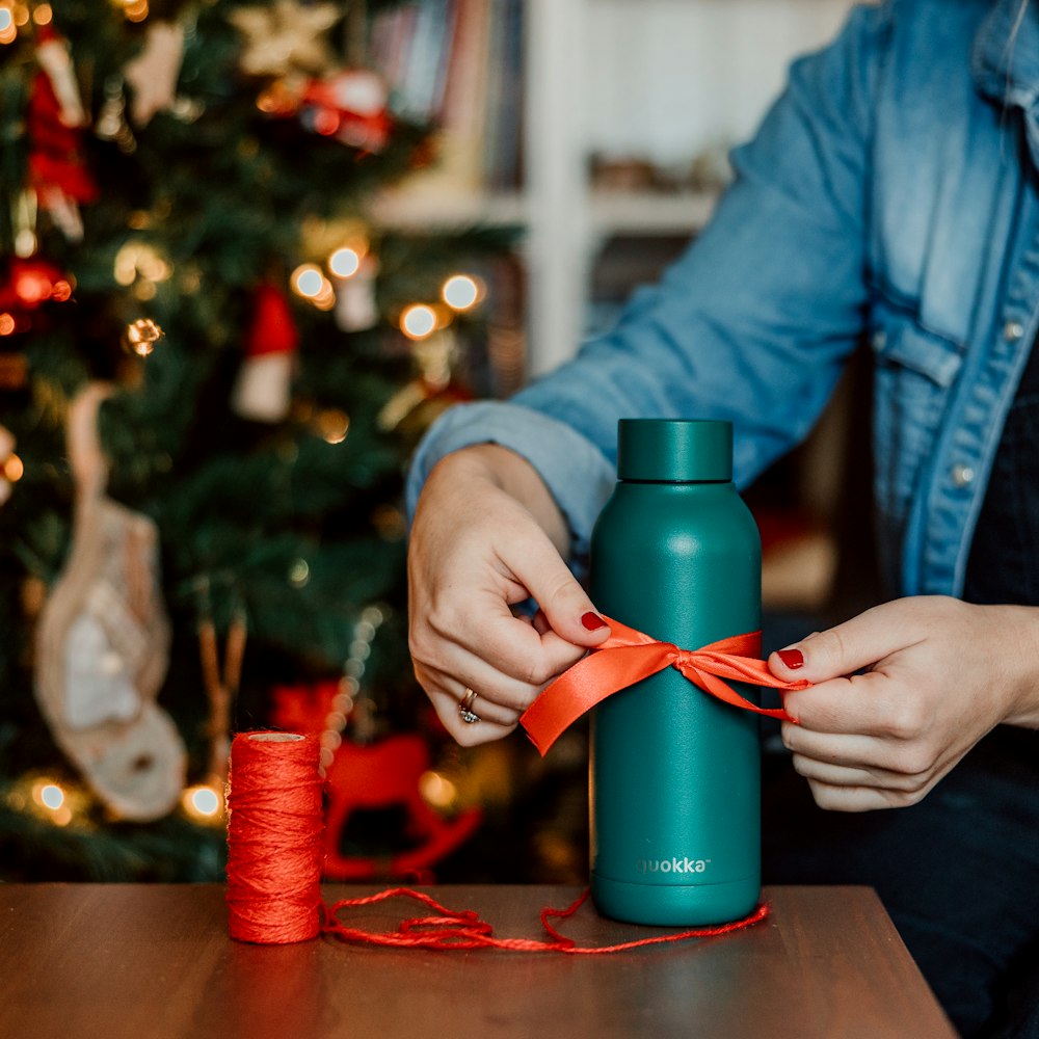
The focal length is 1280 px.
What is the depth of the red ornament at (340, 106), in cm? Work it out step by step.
Edges: (301, 119), (390, 119)
Actual span ≈ 10.2 cm
Span in pixels = 390 - 301 = 89 px
Depth = focal length * actual span / span in pixels = 1280 * 10.2 / 89 = 146.7 cm
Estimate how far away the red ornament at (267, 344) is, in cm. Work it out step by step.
Edges: (278, 288), (245, 419)
Actual span ≈ 14.1 cm
Span in pixels = sqrt((278 - 245)^2 + (419 - 288)^2) = 135 px
Depth = focal length * actual span / span in pixels = 1280 * 14.1 / 135 = 133.7 cm
